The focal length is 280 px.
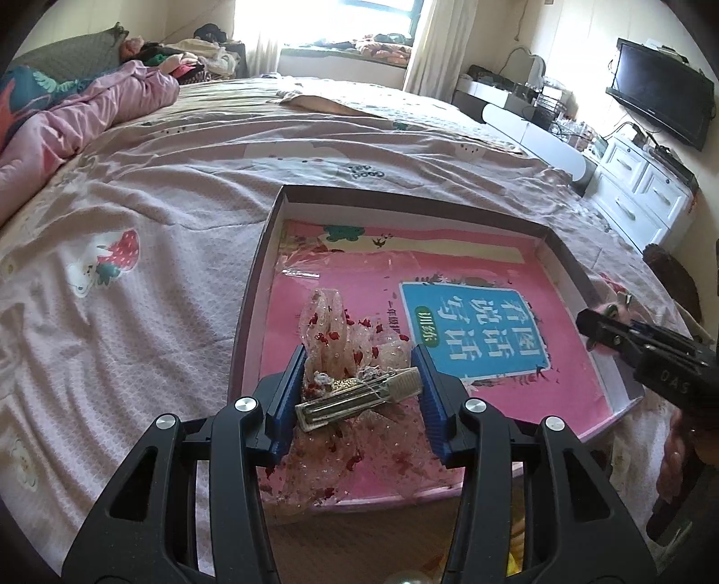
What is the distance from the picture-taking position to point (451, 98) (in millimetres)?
2190

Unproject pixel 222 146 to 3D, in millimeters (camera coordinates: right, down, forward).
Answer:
(-201, -207, 336)

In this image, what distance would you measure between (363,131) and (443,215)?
310 mm

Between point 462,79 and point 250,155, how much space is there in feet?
8.956

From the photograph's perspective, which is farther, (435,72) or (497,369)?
(435,72)

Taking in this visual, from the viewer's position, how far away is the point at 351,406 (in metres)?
0.101

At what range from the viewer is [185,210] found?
0.232 metres

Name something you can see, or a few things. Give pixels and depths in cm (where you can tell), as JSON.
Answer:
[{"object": "sheer bow hair clip", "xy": [333, 342], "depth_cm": 13.5}, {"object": "shallow box", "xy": [564, 252], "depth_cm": 24.8}, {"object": "pink quilt", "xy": [90, 117]}, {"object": "wall-hung screen", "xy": [661, 90]}, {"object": "bed sheet", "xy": [135, 202], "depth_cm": 22.0}]

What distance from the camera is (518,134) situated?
1.445 meters

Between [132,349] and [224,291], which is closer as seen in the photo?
[132,349]

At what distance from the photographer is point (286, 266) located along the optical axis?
20.1cm

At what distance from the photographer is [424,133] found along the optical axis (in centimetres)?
51.4

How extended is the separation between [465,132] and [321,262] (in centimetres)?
76.0

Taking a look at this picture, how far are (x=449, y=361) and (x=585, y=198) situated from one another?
1.566 m

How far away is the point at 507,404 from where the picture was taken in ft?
0.502

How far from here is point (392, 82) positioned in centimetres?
211.3

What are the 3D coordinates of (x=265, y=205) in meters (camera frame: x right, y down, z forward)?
(-0.093, -0.082, 0.260)

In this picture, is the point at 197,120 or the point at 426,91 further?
the point at 426,91
